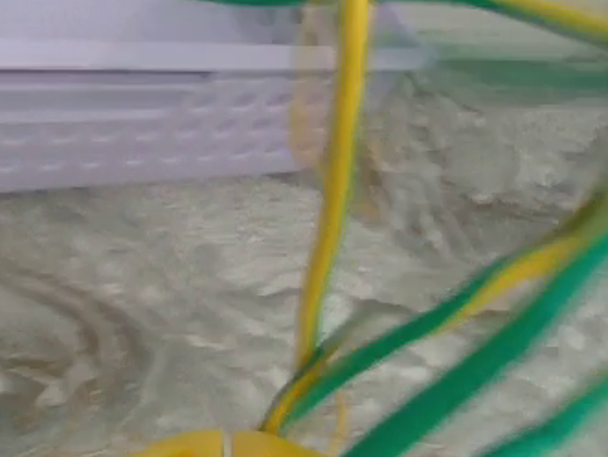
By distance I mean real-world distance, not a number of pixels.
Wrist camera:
| measured distance point (594, 87) to point (388, 382) | 30 cm |
| farther object (point (594, 87) | point (443, 4)) | point (594, 87) |
| 3D distance between point (463, 35) and point (307, 224) | 15 cm |
| estimated depth of point (228, 46) | 21 cm |
| Euclidean distance point (228, 46) to point (443, 4) | 16 cm |
| distance from camera to point (359, 178) | 33 cm |
| point (388, 382) observed depth | 27 cm |
